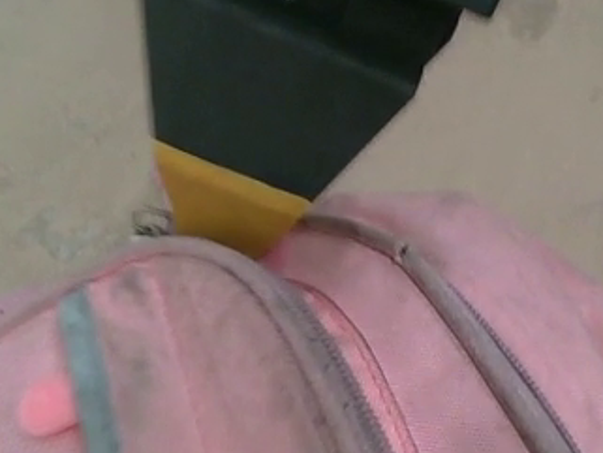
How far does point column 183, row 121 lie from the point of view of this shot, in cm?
Depth: 15.4 cm.

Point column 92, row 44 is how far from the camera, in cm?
That's 55.2 cm.

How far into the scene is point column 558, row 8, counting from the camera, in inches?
It's roughly 16.0 in from the lens.

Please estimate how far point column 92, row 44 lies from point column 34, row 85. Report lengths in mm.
That's roughly 51 mm.

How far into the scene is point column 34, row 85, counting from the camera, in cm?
54.9 cm from the camera.

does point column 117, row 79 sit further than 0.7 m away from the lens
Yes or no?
no

